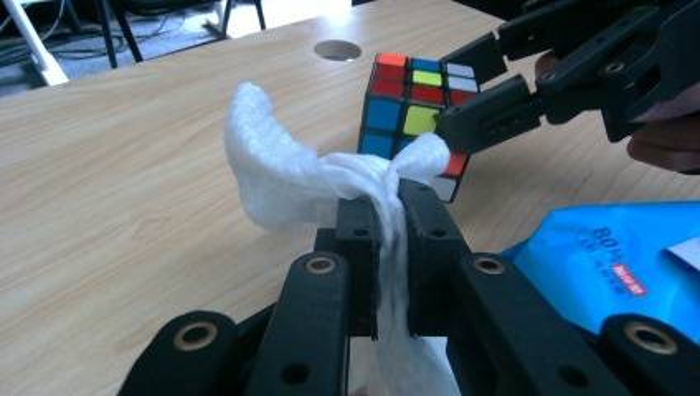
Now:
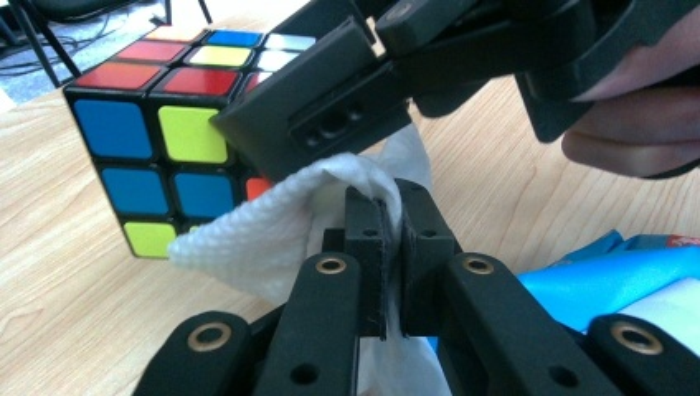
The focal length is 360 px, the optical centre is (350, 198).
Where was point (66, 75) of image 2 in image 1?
[123, 63]
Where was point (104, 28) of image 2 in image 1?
[161, 28]
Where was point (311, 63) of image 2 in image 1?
moved
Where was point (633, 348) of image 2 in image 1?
on the gripper
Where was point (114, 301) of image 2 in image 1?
[229, 219]
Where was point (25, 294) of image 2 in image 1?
[155, 204]
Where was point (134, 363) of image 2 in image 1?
[249, 268]
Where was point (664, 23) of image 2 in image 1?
on the gripper
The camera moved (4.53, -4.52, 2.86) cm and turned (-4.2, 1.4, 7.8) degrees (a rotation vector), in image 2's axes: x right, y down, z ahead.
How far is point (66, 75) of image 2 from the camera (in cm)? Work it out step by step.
Same point in image 1: (123, 63)
Lens distortion: small
Without the rotation = (123, 63) rotated by (4.2, -1.4, -7.8) degrees = (85, 64)
Parallax in x = 85 - 66 = 19 px
Pixels from centre = 85 - 350 = -265 px
Depth = (focal length * move right - pixels from centre * move ahead) / parallax = (360 * 4.53 - (-265) * 2.86) / 19 = (1630.8 - (-757.9)) / 19 = 2388.7 / 19 = 125.7 cm
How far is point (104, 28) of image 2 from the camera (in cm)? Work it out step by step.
Same point in image 1: (161, 28)
Lens distortion: small
Without the rotation = (161, 28) rotated by (4.2, -1.4, -7.8) degrees = (118, 22)
Parallax in x = 118 - 104 = 14 px
Pixels from centre = 118 - 350 = -232 px
Depth = (focal length * move right - pixels from centre * move ahead) / parallax = (360 * 4.53 - (-232) * 2.86) / 14 = (1630.8 - (-663.52)) / 14 = 2294.32 / 14 = 163.9 cm
